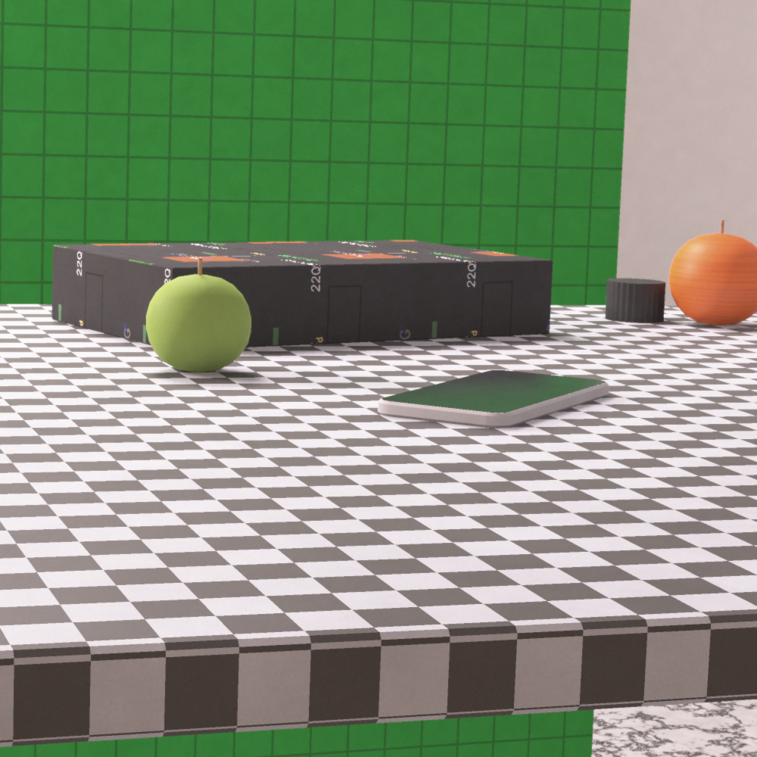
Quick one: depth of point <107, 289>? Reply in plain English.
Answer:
About 142 cm from the camera.
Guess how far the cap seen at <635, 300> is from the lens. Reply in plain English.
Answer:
About 161 cm from the camera.
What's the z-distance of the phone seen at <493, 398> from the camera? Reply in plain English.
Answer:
Maybe 114 cm.
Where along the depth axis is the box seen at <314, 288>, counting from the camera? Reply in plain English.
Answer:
About 140 cm.
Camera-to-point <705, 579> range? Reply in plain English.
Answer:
Roughly 77 cm from the viewpoint.
